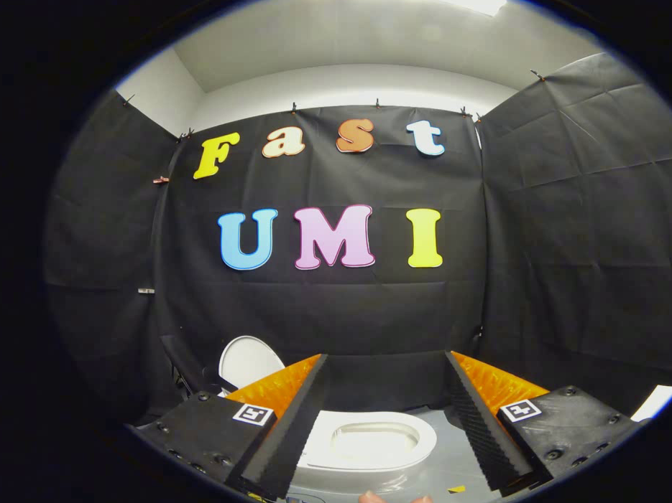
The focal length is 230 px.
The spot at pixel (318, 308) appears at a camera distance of 1027 mm.
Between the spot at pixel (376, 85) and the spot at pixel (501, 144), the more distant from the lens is the spot at pixel (376, 85).
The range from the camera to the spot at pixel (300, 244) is 1032 mm.
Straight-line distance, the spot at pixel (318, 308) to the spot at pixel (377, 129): 1040 mm.
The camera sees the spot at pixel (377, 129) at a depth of 1004 mm.
